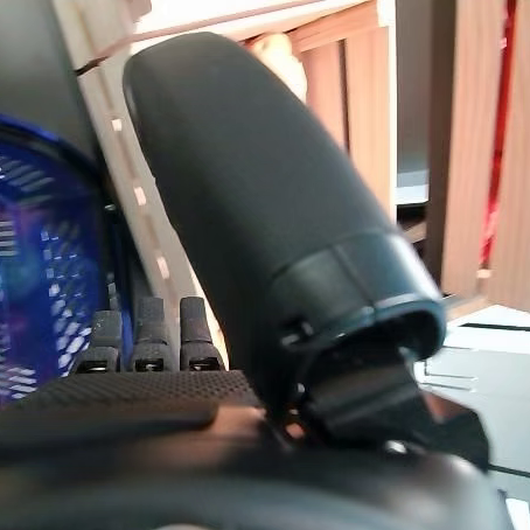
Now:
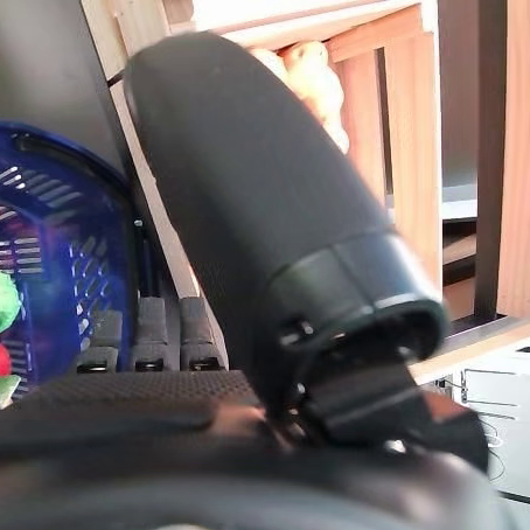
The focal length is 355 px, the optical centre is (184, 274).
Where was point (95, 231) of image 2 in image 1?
[68, 215]
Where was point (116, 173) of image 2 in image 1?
[86, 159]
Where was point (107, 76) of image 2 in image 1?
[76, 66]
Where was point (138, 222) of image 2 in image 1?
[109, 207]
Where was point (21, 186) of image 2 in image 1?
out of view
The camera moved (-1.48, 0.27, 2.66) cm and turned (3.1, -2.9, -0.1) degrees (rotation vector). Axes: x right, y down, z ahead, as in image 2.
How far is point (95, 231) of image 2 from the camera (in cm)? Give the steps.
Match in image 1: (68, 215)
Lens distortion: small
Corrected for the turn = (68, 215) rotated by (-3.1, 2.9, 0.1) degrees = (88, 235)
Disparity in x = 88 - 95 = -7 px, too small to triangulate
Estimated depth ≈ 46.0 cm
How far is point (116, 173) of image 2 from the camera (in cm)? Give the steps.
Match in image 1: (86, 159)
Lens distortion: small
Corrected for the turn = (86, 159) rotated by (-3.1, 2.9, 0.1) degrees = (107, 181)
Disparity in x = 107 - 116 = -9 px, too small to triangulate
Estimated depth ≈ 39.6 cm
